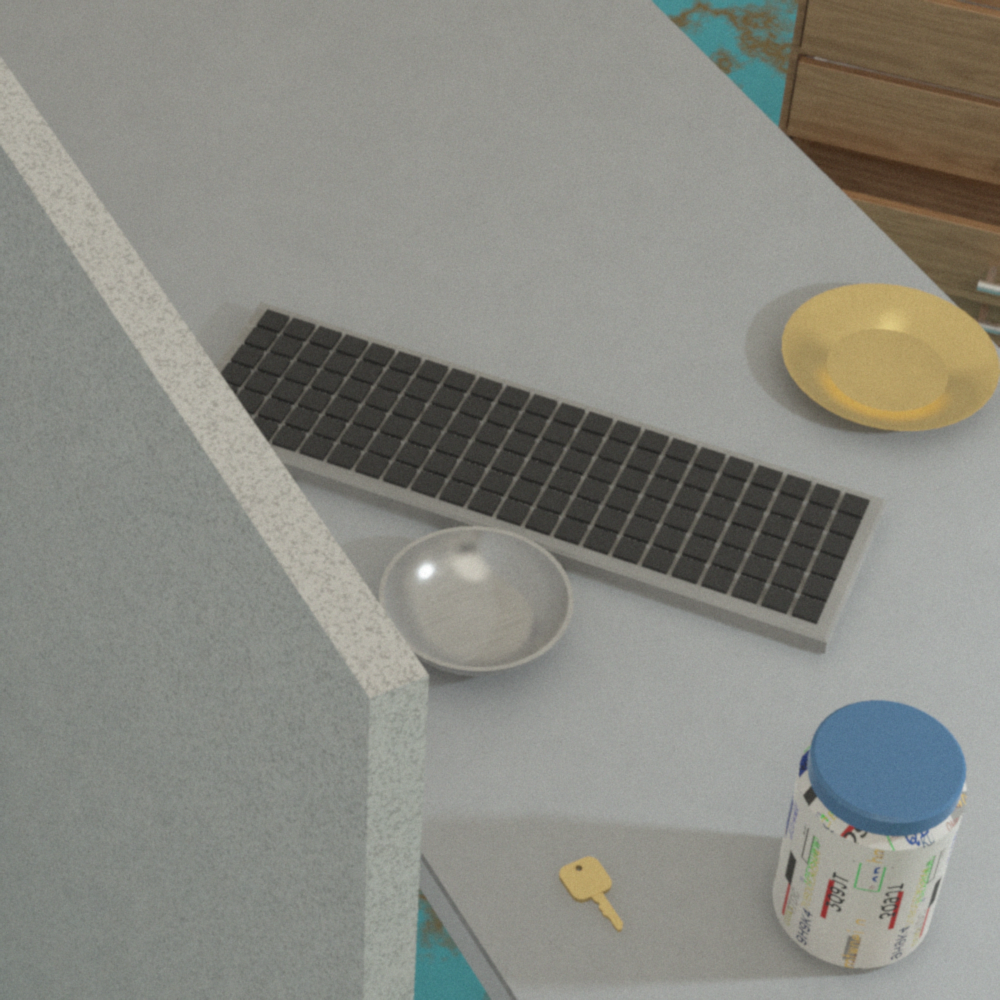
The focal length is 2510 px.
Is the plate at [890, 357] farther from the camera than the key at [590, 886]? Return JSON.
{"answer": true}
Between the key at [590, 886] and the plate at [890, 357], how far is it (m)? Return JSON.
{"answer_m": 0.48}
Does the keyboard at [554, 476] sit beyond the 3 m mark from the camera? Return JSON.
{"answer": false}
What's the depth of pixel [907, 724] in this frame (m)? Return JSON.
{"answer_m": 1.29}
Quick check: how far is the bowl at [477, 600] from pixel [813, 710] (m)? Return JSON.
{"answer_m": 0.21}
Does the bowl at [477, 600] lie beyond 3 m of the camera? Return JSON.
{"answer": false}
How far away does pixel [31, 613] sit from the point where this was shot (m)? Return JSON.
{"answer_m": 1.15}
